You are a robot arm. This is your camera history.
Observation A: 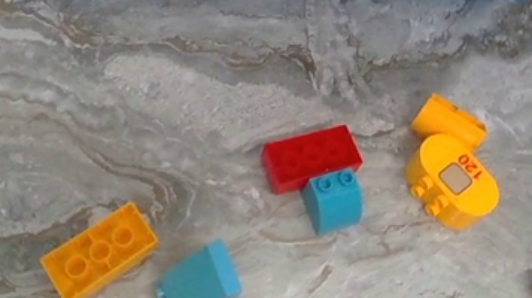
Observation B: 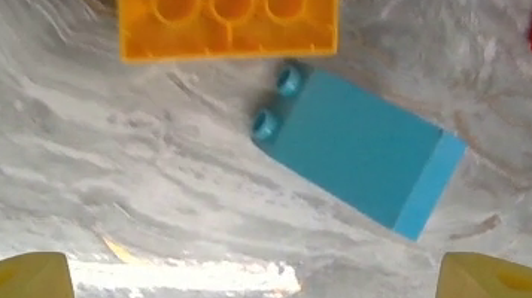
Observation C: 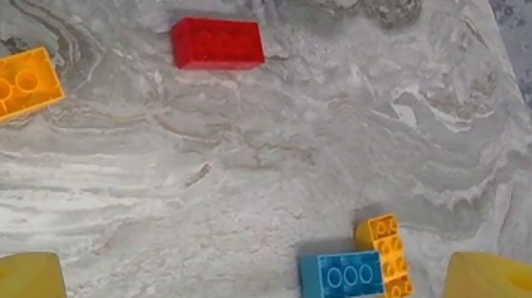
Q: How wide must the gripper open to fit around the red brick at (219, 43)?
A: around 0.04 meters
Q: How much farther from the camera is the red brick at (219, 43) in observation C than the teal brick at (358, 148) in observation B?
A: 0.24 meters
